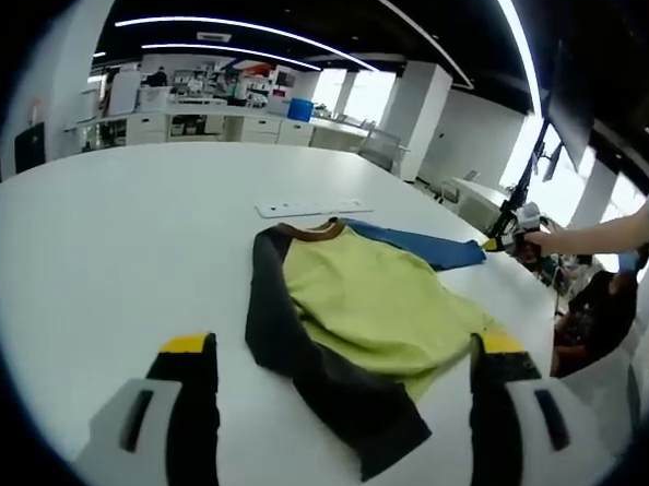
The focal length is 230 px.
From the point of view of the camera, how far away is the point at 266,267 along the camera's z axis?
10.61 inches

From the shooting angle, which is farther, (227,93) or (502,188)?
(227,93)

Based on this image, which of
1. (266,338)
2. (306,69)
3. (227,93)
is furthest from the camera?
(306,69)

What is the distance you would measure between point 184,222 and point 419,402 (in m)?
0.419

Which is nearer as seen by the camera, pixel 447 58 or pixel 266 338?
pixel 266 338

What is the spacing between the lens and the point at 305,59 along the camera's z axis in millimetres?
5427

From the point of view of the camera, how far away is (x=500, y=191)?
365.3cm

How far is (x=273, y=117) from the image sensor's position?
2049mm

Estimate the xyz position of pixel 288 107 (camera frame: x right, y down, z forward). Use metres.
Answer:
(-0.450, -1.610, 2.393)

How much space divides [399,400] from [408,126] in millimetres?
4710

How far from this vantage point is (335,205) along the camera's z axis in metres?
0.539

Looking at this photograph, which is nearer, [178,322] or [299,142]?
[178,322]

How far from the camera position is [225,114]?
182.0cm

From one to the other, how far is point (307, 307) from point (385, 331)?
95 mm

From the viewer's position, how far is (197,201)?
1.305ft

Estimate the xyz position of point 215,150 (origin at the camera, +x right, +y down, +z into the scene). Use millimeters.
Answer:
(-384, -319, 693)

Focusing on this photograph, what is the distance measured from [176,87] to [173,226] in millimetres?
5827

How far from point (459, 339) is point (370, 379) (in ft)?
0.523

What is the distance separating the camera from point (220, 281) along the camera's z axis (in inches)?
10.41

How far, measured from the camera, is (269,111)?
256.6 cm

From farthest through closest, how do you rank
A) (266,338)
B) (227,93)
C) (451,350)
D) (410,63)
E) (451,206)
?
(227,93), (410,63), (451,206), (451,350), (266,338)

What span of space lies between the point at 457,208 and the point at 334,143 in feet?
5.825

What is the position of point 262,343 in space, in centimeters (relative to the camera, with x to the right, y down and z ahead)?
(-5.9, 9.4, 19.6)
